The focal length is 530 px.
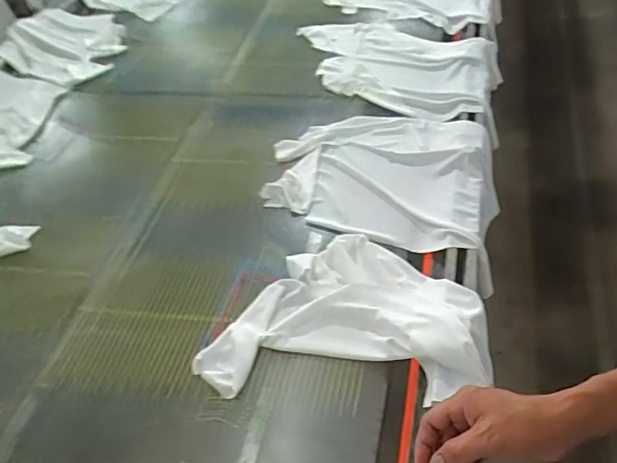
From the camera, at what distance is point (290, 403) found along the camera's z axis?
77.2 cm

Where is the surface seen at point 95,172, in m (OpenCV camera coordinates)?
(-0.439, -0.120, 1.245)

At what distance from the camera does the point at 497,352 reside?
1585 mm

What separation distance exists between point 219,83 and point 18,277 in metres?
0.613

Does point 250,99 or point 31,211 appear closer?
point 31,211

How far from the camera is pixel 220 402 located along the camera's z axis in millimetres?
794

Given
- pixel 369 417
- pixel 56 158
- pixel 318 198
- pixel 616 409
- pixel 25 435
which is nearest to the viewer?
pixel 616 409

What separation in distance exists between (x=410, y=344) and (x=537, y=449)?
341 mm

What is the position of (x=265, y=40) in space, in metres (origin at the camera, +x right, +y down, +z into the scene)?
(-0.103, -0.521, 1.555)

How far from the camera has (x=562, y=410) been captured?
414 mm

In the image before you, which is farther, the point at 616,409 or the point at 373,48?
the point at 373,48

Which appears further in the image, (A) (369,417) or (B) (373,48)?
(B) (373,48)

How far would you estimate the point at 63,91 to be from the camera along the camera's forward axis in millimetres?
1463

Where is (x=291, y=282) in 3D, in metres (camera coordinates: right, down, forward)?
(-0.022, 0.087, 0.908)

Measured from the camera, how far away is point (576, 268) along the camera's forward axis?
5.654 ft

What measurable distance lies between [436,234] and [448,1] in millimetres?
899

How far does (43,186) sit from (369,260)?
0.749 m

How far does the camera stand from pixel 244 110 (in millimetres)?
1321

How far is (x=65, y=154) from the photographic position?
1.314 meters

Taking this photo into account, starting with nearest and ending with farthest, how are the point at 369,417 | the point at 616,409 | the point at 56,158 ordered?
1. the point at 616,409
2. the point at 369,417
3. the point at 56,158

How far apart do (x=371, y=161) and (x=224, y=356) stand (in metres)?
0.503

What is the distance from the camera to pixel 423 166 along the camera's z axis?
3.478 ft

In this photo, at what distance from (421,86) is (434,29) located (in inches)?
11.46
